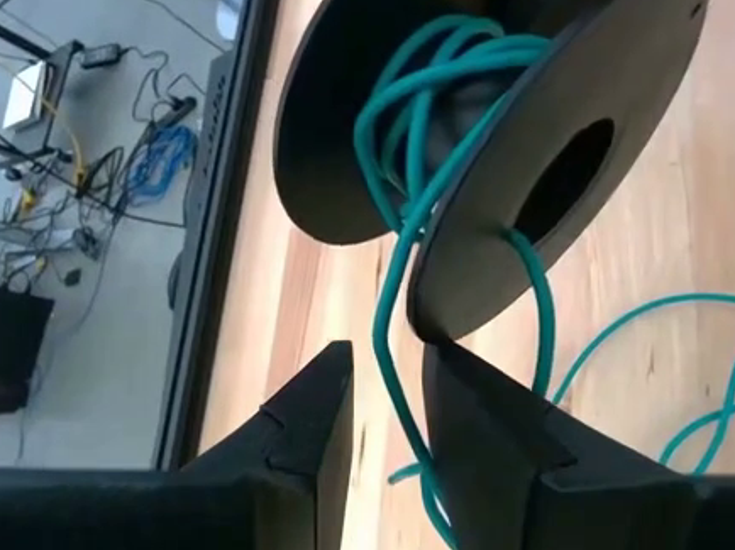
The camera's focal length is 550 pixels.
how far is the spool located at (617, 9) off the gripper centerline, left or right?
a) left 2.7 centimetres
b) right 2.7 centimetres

b)

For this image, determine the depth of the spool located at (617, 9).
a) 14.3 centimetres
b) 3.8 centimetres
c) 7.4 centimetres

c)

